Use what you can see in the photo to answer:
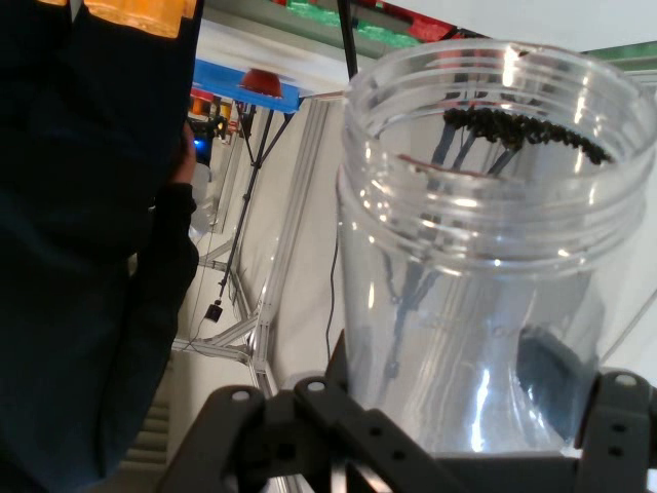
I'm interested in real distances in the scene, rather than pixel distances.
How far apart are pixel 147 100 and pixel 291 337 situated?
7.175 ft

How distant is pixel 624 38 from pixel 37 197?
0.791m

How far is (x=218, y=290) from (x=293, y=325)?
204.6cm

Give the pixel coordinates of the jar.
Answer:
[484,257]

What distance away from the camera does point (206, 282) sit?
17.333 feet

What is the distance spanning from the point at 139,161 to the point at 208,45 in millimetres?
795

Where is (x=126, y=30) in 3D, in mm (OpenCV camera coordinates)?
(-291, -314, 905)

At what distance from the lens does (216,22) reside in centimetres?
127.2

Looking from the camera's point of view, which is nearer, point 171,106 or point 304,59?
point 171,106

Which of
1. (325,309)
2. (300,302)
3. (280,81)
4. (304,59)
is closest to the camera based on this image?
(304,59)

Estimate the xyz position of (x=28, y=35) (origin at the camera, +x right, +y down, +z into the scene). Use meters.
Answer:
(-0.421, -0.298, 0.879)

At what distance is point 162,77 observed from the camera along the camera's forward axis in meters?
0.957

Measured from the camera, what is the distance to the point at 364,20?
1092 mm

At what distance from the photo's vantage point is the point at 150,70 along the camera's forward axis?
0.943 meters

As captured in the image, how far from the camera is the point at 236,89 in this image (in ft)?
7.099

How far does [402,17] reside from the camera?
1.048 metres

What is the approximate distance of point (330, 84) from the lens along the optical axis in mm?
1856

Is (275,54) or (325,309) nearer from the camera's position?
(275,54)
